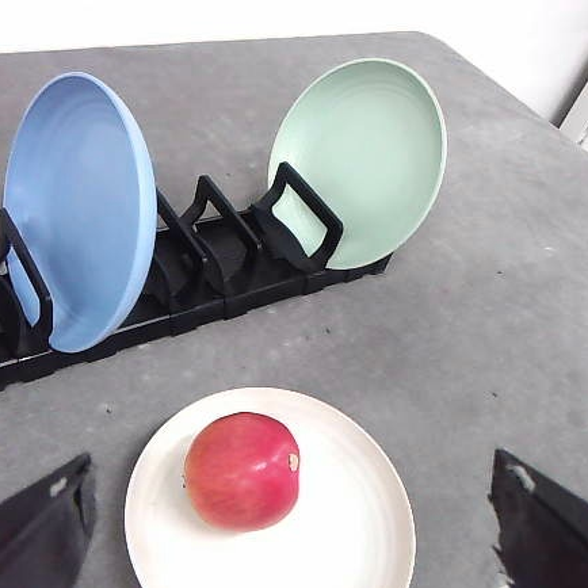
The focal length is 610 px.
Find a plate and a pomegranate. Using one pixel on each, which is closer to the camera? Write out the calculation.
Plate: pixel (346, 571), depth ~ 43.3 cm
Pomegranate: pixel (240, 469), depth ~ 39.3 cm
Comparison: 39.3 < 43.3
Answer: pomegranate
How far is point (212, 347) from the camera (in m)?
0.54
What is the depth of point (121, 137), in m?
0.44
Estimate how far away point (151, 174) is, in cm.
40.4
